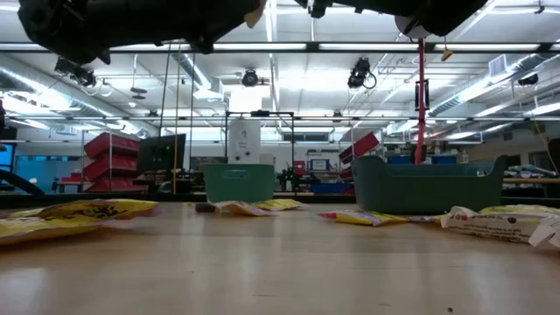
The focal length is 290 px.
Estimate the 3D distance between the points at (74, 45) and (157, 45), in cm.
9.8
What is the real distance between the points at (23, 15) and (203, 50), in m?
0.21
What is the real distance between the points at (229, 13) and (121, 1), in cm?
12.7
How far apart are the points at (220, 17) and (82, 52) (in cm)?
18.9
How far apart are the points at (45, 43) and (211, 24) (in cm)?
19.8
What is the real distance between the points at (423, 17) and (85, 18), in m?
0.40
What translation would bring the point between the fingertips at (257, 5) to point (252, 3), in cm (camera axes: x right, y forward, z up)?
-0.6, -1.4, -0.5
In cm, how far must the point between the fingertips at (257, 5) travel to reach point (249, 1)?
1.8
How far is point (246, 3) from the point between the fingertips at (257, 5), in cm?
2.2
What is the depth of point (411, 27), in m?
0.36
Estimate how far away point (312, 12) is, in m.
0.43
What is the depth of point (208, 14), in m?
0.34
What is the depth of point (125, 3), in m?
0.34
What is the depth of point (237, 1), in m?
0.36
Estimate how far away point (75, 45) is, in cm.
36.0
